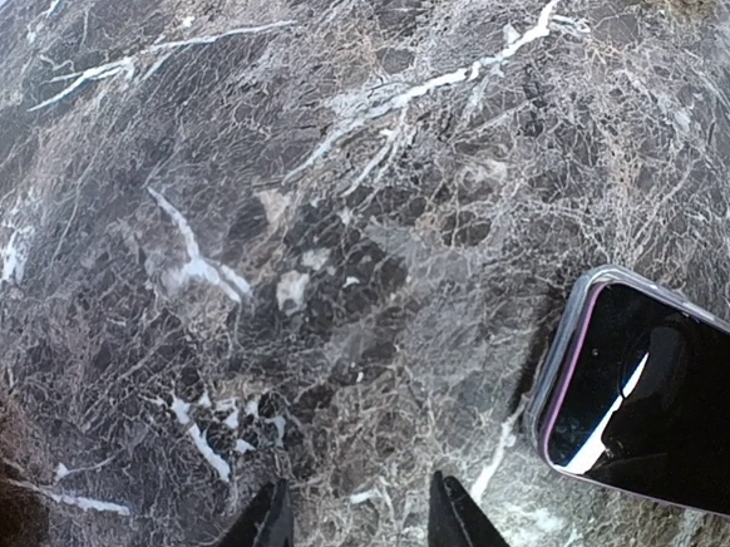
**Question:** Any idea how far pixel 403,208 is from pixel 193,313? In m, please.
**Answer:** 0.092 m

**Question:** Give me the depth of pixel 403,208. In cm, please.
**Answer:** 16.4 cm

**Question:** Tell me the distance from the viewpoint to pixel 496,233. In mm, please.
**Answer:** 160 mm

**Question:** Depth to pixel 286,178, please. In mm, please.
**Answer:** 170 mm

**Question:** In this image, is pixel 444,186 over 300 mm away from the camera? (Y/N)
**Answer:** N

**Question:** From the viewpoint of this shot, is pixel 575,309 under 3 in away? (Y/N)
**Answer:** N

